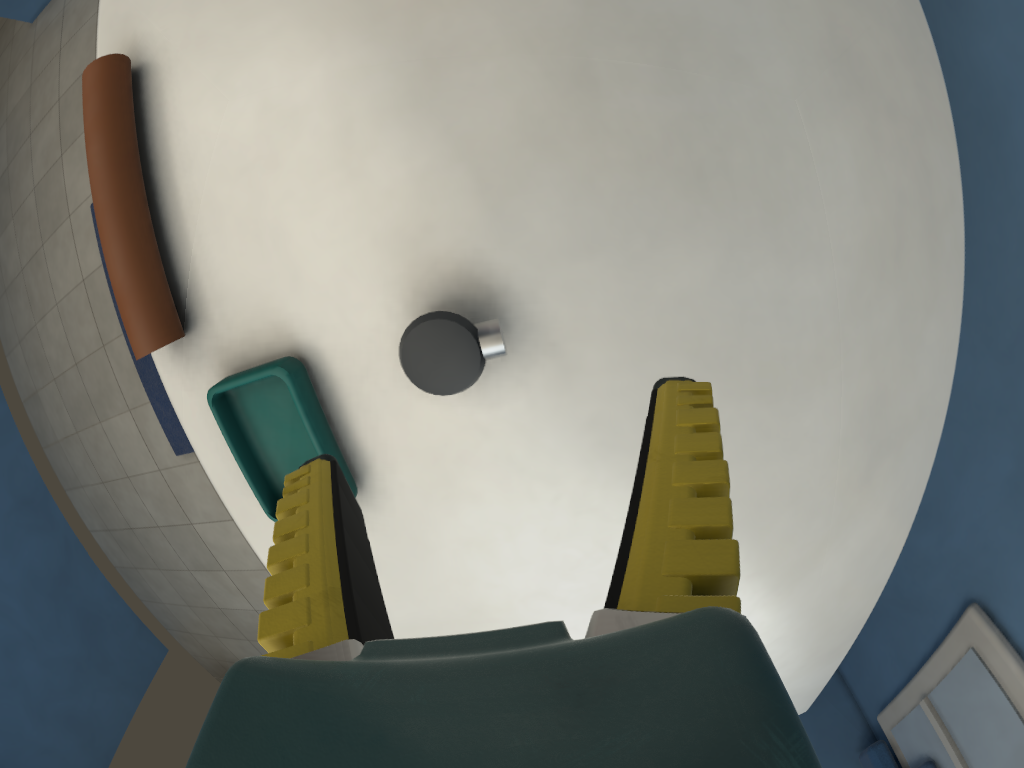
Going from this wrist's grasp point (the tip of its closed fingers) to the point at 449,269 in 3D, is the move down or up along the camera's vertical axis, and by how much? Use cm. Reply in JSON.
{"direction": "up", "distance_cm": 9.3}

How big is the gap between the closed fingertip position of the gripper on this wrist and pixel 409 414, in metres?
0.155

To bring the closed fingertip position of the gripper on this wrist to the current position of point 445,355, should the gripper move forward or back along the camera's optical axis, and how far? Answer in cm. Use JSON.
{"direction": "forward", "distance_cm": 8.6}

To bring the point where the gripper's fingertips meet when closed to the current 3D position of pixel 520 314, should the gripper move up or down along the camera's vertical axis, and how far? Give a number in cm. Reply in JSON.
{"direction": "up", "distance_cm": 6.7}

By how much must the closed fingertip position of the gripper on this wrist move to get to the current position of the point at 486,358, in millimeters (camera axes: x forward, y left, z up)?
(94, 9, 38)

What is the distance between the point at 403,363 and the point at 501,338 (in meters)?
0.056

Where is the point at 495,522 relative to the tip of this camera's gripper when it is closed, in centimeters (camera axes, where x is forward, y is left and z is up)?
(17.8, 0.7, -8.4)

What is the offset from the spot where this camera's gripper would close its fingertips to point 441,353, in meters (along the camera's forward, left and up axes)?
(0.085, 0.033, 0.041)

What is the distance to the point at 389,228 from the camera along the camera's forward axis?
0.234 metres

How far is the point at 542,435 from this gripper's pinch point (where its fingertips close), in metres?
0.152

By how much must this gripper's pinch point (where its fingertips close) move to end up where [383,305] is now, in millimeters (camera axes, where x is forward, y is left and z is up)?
(113, 75, 73)

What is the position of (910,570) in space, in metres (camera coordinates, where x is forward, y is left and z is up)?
(0.800, -1.259, -0.589)

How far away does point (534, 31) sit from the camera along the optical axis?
19.0 centimetres

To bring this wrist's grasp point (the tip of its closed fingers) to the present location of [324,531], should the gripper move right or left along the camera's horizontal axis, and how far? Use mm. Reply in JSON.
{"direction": "left", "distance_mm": 41}

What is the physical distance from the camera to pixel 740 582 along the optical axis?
1.192 ft

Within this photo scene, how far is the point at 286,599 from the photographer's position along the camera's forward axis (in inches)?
2.86

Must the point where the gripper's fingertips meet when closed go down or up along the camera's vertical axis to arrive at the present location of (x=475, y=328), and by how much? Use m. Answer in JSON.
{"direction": "up", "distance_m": 0.054}

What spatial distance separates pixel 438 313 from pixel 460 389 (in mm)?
44

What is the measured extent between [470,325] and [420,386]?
4.4 cm

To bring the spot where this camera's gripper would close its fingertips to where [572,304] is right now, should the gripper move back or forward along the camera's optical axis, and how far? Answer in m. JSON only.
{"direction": "forward", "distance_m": 0.117}
